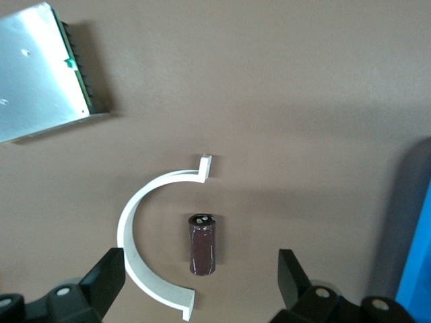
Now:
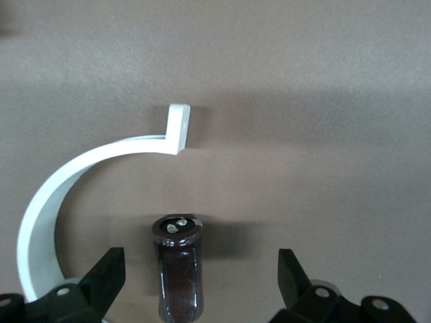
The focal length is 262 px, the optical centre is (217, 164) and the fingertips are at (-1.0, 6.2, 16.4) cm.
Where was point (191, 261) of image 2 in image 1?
[209, 239]
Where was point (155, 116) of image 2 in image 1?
[192, 159]
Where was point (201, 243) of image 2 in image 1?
[215, 230]
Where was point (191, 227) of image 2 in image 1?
[210, 221]
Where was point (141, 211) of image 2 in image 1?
[182, 210]
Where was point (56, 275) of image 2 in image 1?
[133, 249]
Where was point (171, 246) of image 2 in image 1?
[198, 230]
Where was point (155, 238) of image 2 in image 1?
[190, 226]
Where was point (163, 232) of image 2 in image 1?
[195, 222]
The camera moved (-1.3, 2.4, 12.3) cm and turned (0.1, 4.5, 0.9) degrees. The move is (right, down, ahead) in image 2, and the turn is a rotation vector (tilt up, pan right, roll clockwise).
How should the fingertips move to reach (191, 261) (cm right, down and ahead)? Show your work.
In image 1: (209, 239)
Lens distortion: small
Without the rotation = (209, 239) rotated by (-0.1, -4.5, -0.9) degrees = (189, 240)
Parallax in y = 240 − 261 = -21 px
Pixels from centre = 240 − 164 = 76 px
Depth = (focal length × move down − pixels from centre × move ahead) / parallax = (262 × 2.4 − 76 × 12.3) / (-21) = (628.8 − 934.8) / (-21) = -306 / (-21) = 14.6 cm
Right of the camera = (x − centre x) × depth / focal length = (191 − 217) × 14.6 / 262 = -1.4 cm
Down from the camera = (y − centre y) × depth / focal length = (261 − 164) × 14.6 / 262 = 5.4 cm
From the fingertips = (right, down, depth) − fingertips = (-1.4, 5.4, 14.6) − (-1.0, 6.2, 16.4) = (-0.4, -0.8, -1.8) cm
Between the fingers? yes
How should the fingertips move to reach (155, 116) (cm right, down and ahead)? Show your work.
In image 1: (192, 159)
Lens distortion: small
Without the rotation = (192, 159) rotated by (-0.1, -4.5, -0.9) degrees = (171, 160)
Parallax in y = 160 − 116 = 44 px
Pixels from centre = 160 − 164 = -4 px
Depth = (focal length × move down − pixels from centre × move ahead) / parallax = (262 × 2.4 − (-4) × 12.3) / 44 = (628.8 − (-49.2)) / 44 = 678 / 44 = 15.4 cm
Right of the camera = (x − centre x) × depth / focal length = (155 − 217) × 15.4 / 262 = -3.6 cm
Down from the camera = (y − centre y) × depth / focal length = (116 − 164) × 15.4 / 262 = -2.8 cm
From the fingertips = (right, down, depth) − fingertips = (-3.6, -2.8, 15.4) − (-1.0, 6.2, 16.4) = (-2.6, -9.0, -1.0) cm
Between the fingers? no
